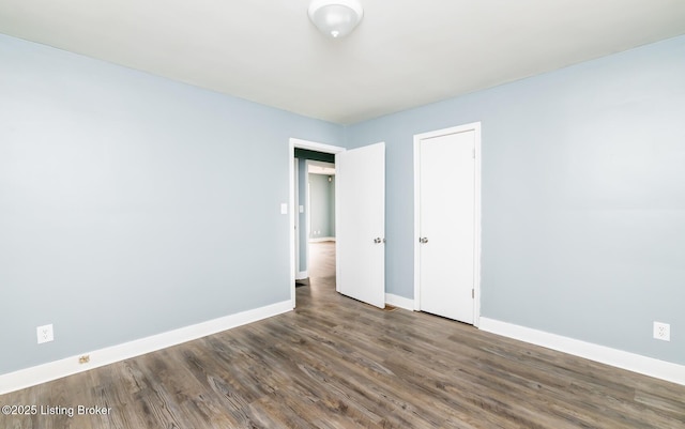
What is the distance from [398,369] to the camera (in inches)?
92.7

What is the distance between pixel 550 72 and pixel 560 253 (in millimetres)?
1644

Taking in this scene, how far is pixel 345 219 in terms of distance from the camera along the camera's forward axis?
4.33 meters

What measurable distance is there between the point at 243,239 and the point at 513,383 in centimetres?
282

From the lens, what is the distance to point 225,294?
3.18 metres

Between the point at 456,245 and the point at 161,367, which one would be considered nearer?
the point at 161,367

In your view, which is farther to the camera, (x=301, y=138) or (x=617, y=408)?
(x=301, y=138)

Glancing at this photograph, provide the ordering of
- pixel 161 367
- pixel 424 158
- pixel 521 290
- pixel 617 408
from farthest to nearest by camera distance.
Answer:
pixel 424 158, pixel 521 290, pixel 161 367, pixel 617 408

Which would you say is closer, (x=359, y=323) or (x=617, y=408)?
(x=617, y=408)

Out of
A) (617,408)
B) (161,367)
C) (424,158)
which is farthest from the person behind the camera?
(424,158)

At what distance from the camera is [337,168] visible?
443 centimetres

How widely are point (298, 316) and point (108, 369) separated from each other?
179cm

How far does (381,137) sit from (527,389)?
313cm

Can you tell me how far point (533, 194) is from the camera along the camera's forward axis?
2.79 m

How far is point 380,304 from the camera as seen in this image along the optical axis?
380 centimetres

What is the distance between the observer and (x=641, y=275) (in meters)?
2.29

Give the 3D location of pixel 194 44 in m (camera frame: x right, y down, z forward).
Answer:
(-1.11, -1.28, 2.20)

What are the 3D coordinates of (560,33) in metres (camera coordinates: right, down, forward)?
(1.54, -1.28, 2.07)

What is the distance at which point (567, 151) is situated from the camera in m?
2.60

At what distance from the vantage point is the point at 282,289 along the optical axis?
3672 mm

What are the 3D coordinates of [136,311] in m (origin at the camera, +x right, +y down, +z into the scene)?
(-1.83, 0.87, 2.61)

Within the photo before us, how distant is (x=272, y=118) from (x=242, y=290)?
2.07 metres

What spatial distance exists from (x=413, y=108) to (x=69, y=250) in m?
3.71
